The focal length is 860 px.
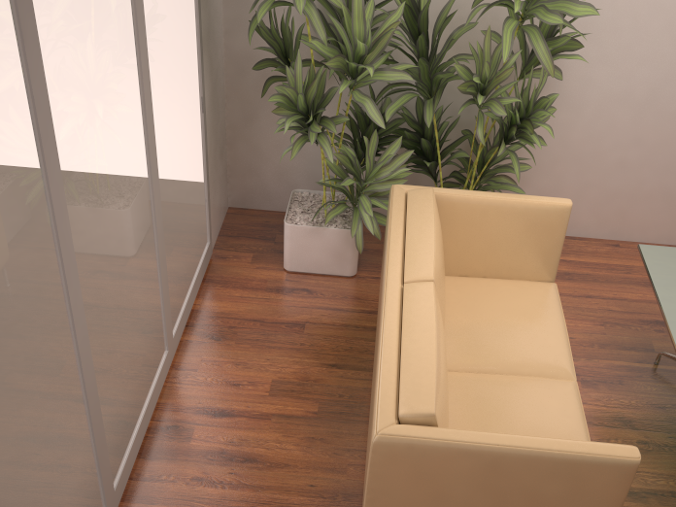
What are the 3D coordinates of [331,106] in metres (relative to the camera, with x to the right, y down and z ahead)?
(-0.04, -0.84, 5.19)

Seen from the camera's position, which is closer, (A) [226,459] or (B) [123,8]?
(B) [123,8]

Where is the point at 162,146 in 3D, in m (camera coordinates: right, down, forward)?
(-0.75, -0.45, 3.79)

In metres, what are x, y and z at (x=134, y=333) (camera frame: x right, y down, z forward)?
(-0.83, 0.33, 3.49)

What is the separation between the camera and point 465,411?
11.1 feet

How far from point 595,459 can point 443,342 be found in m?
0.73

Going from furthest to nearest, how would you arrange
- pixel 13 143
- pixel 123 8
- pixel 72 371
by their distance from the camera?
1. pixel 123 8
2. pixel 72 371
3. pixel 13 143

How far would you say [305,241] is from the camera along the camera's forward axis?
4.85 meters

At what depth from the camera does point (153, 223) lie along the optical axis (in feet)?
12.2

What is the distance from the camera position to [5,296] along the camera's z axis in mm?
2237

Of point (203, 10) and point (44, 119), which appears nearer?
point (44, 119)

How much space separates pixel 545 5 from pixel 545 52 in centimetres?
22

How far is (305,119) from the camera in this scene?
14.7 ft

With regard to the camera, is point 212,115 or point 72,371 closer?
point 72,371

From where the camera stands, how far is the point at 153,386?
12.7 ft

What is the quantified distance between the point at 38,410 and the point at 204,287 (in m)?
2.32

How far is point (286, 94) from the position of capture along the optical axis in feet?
14.3

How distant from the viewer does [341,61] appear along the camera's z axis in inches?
163

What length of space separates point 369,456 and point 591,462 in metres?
0.71

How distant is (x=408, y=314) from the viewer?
127 inches

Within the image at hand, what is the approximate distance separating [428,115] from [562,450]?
216 cm

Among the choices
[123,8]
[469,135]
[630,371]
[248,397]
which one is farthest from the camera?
[469,135]

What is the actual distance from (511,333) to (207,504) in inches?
60.4
